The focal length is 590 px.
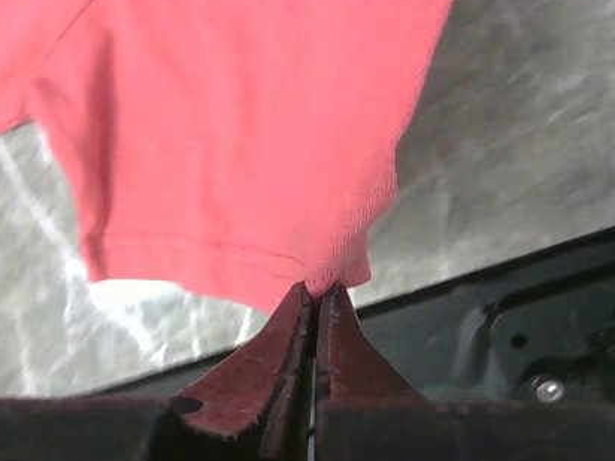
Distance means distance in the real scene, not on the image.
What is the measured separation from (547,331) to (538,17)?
11.9cm

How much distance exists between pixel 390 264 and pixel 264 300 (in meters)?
0.053

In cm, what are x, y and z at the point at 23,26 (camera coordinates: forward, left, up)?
(23.1, 11.0, 7.9)

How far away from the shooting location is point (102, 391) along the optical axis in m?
0.282

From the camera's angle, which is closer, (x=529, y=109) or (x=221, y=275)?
(x=529, y=109)

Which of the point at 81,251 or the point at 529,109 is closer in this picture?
the point at 529,109

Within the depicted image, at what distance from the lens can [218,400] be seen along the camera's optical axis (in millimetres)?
79

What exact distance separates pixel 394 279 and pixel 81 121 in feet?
0.461

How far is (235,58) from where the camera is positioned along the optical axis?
0.221 m

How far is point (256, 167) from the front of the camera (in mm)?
230

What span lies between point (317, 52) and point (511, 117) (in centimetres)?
7.5

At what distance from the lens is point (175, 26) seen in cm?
22.1

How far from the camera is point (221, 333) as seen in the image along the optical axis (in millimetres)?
261

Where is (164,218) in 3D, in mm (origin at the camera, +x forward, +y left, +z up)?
(242, 58, 5)

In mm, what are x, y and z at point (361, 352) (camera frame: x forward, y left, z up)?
(99, -9, -21)

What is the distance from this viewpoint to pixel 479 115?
21.4 cm

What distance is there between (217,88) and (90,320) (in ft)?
0.403

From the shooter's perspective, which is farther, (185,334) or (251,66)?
(185,334)

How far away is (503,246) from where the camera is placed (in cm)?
22.7

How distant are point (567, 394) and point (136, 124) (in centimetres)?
20.7

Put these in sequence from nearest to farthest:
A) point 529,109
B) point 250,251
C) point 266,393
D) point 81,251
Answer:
point 266,393, point 529,109, point 250,251, point 81,251

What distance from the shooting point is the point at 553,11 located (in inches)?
7.83

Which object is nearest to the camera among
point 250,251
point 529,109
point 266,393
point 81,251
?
point 266,393
